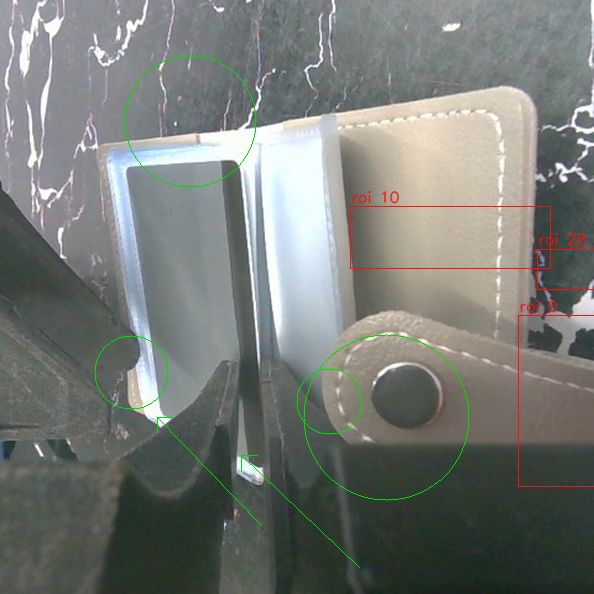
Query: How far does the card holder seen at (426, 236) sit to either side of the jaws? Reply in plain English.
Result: The lateral shift required before the jaws line up with the card holder seen at (426, 236) is 3.6 cm to the right.
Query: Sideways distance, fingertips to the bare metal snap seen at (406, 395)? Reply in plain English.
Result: The side offset from the fingertips to the bare metal snap seen at (406, 395) works out to 2.8 cm to the right.
